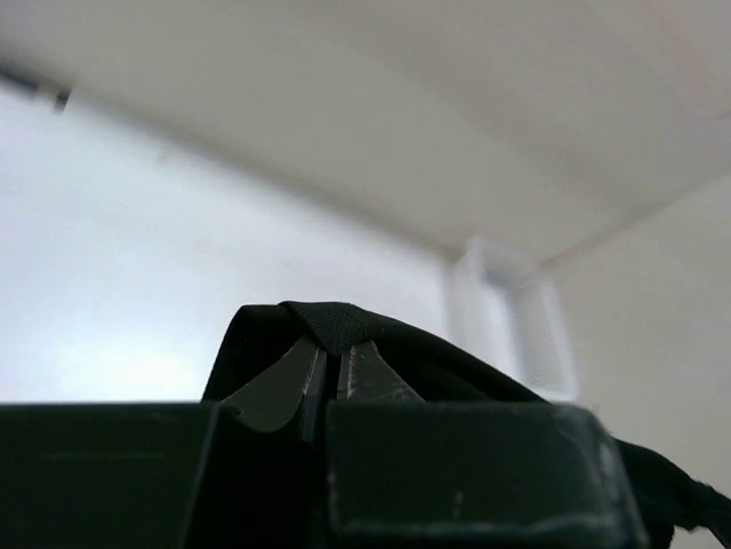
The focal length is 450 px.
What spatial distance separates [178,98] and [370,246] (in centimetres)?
43.8

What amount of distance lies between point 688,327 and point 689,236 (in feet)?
0.575

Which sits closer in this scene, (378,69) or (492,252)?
(378,69)

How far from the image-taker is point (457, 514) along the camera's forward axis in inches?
1.14

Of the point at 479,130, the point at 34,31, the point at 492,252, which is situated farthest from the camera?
the point at 492,252

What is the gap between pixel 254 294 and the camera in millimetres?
718

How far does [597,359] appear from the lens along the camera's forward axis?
0.943 m

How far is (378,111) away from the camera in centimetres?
70.4

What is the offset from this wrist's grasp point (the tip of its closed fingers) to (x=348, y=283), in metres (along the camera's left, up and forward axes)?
(0.009, 0.009, 0.695)

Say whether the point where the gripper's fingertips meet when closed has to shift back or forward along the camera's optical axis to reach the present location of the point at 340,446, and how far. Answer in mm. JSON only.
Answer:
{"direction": "back", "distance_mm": 117}

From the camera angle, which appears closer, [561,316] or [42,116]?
[42,116]

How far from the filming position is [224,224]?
2.431ft

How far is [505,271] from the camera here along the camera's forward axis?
1.094 metres

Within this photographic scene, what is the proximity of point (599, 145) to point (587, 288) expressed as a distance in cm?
35.8

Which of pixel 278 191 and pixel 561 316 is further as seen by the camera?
pixel 561 316

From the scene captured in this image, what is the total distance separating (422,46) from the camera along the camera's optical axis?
607 millimetres

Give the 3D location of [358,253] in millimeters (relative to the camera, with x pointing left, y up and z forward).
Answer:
(-2, 50, 891)

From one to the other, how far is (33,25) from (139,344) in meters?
0.442

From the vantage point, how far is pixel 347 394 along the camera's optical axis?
0.083 meters

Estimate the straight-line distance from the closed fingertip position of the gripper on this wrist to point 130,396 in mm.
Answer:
507

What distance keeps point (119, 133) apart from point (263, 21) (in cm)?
30.0

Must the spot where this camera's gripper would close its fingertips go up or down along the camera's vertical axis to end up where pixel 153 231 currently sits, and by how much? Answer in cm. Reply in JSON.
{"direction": "up", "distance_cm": 8.7}

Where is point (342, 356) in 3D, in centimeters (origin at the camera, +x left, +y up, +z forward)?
(0.3, -1.8, 10.7)

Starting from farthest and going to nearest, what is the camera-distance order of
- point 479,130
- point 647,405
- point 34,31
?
point 647,405
point 479,130
point 34,31

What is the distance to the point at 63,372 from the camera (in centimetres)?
52.4

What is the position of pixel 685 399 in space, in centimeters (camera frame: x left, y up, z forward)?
(-58.6, -21.5, 78.9)

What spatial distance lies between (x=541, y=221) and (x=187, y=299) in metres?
0.728
